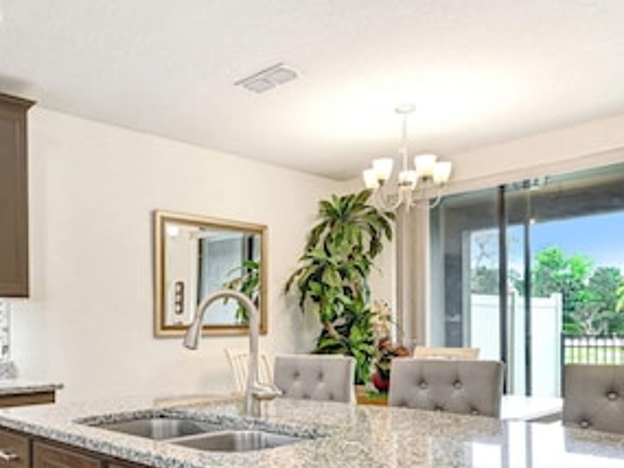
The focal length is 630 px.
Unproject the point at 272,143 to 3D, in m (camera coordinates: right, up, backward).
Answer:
(-0.33, 0.65, -4.79)

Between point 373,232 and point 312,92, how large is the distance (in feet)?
6.34

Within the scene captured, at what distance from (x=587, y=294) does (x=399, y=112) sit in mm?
2033

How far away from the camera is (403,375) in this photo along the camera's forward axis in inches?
106

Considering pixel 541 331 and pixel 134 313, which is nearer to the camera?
pixel 134 313

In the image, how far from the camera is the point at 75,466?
1630 mm

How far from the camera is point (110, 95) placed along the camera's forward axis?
3.63 m

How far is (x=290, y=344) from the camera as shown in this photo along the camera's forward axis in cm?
543

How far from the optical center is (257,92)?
3.76m

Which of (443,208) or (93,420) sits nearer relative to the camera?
(93,420)

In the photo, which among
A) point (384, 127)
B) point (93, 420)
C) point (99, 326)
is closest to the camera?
point (93, 420)

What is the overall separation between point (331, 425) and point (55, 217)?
8.35 feet

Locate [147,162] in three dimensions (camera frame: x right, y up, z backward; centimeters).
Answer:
(-116, 49, -435)

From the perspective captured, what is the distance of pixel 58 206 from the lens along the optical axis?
148 inches

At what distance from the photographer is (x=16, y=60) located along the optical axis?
309 centimetres

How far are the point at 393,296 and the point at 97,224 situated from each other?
2.75 meters

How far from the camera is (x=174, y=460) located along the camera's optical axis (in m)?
1.35

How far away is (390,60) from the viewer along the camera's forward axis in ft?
11.4

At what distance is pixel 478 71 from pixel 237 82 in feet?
4.19

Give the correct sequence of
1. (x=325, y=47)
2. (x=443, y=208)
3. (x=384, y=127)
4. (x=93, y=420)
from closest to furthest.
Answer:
(x=93, y=420) < (x=325, y=47) < (x=384, y=127) < (x=443, y=208)

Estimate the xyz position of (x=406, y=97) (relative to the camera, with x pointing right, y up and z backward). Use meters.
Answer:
(0.51, 0.78, -4.05)

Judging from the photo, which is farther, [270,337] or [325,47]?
[270,337]

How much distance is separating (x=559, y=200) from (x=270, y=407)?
12.0ft
